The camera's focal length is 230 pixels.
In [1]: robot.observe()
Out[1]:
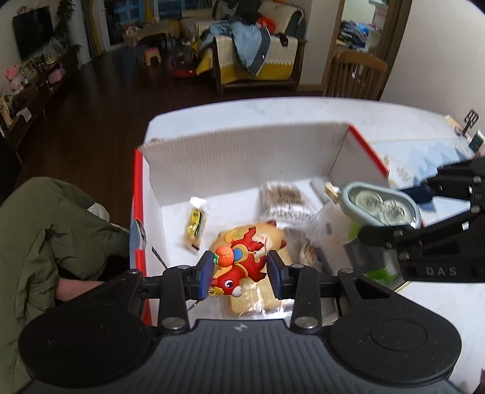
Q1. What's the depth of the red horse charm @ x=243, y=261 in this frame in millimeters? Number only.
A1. 152

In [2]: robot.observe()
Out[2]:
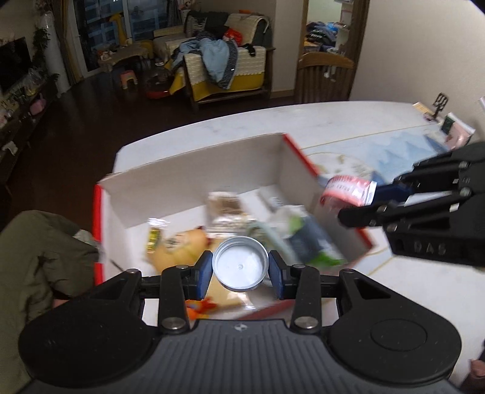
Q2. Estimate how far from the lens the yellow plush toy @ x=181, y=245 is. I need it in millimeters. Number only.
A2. 246

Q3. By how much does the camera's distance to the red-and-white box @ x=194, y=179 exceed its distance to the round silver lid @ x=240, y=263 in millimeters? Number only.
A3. 172

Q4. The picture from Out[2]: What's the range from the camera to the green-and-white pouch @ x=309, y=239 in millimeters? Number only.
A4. 253

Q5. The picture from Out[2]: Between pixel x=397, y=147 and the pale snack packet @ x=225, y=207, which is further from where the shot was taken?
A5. pixel x=397, y=147

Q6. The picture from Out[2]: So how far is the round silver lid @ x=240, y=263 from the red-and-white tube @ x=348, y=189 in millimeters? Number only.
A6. 105

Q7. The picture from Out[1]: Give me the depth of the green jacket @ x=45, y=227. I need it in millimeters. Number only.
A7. 320

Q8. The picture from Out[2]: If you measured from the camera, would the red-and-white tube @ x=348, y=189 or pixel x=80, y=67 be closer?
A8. red-and-white tube @ x=348, y=189

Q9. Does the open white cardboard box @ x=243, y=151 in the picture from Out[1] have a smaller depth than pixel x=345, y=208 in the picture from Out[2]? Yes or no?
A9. No

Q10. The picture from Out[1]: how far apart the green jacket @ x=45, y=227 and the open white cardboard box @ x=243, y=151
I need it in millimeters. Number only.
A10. 402

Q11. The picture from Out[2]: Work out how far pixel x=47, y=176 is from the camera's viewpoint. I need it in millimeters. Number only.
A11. 1464

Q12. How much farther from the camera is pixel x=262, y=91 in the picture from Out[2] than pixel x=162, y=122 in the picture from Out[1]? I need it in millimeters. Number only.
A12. 1538

